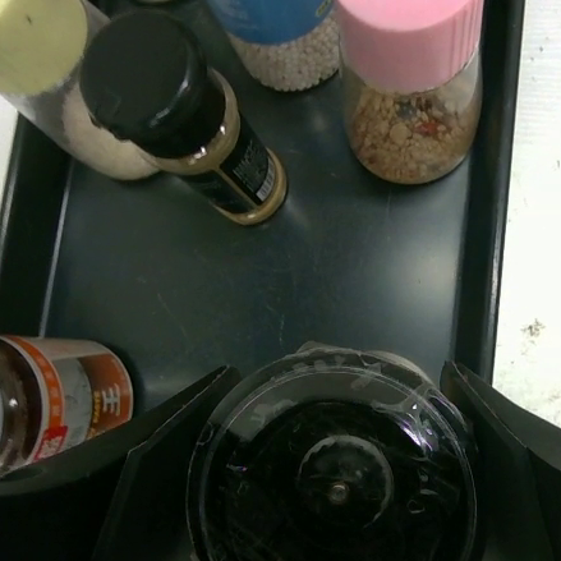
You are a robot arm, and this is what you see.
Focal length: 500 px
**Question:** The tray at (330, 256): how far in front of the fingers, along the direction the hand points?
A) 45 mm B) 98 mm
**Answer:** B

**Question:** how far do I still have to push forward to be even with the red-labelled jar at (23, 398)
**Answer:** 9 mm

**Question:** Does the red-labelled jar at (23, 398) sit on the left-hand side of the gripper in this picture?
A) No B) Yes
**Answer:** B

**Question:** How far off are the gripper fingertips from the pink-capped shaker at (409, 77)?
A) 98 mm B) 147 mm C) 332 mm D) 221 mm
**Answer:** A

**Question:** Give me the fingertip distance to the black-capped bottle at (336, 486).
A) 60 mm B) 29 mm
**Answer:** A

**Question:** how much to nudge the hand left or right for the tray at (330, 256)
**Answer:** left 8 mm

